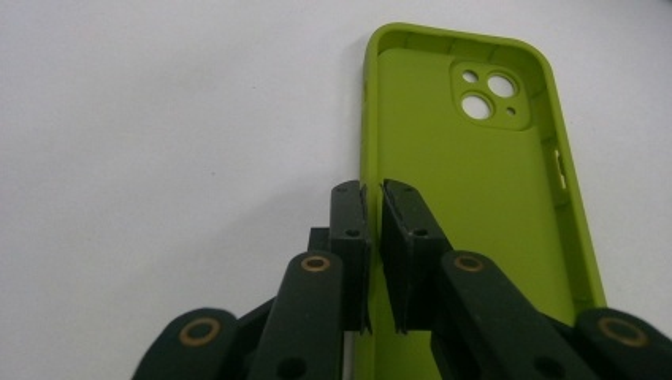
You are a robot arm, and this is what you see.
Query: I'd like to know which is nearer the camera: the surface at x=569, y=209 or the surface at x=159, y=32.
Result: The surface at x=569, y=209.
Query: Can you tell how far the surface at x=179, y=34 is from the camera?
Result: ~140 mm.
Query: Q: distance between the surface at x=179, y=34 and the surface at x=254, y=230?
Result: ~90 mm.
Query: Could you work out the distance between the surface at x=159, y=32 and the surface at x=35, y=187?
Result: ~74 mm.
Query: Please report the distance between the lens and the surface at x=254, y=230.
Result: ~112 mm.
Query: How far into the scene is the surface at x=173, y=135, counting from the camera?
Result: ~122 mm.
